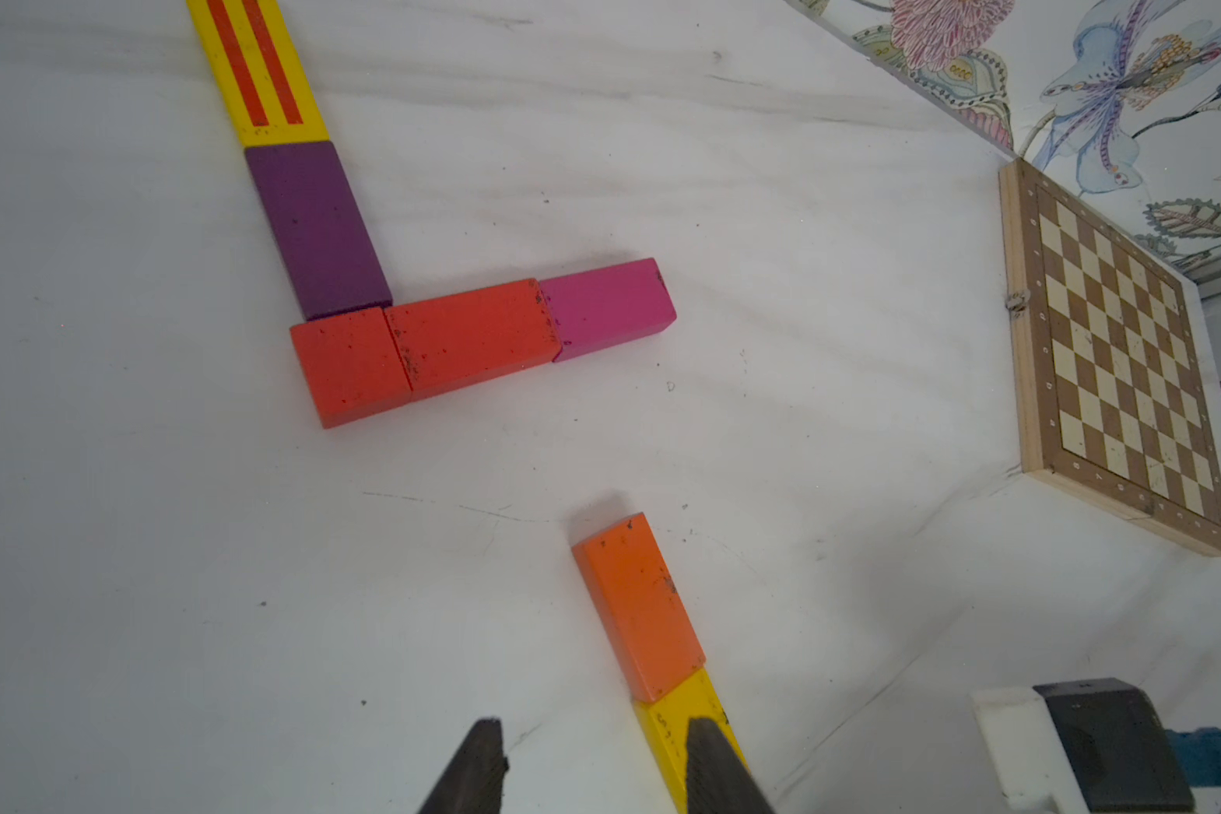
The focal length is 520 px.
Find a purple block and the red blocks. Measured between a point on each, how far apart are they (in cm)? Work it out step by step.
Purple block: pixel (318, 230), depth ≈ 17.8 cm
Red blocks: pixel (470, 335), depth ≈ 19.1 cm
Offset across the image ≈ 5.8 cm
Depth offset = 19.1 - 17.8 = 1.3 cm
Distance = √(offset across the image² + depth offset²) = √(5.8² + 1.3²) = 5.9 cm
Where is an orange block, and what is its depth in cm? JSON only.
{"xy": [639, 606], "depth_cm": 19.5}
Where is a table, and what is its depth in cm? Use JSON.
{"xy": [97, 565], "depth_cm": 14.8}
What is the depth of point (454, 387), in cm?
19.2
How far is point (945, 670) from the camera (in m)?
0.274
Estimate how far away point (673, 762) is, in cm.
18.9
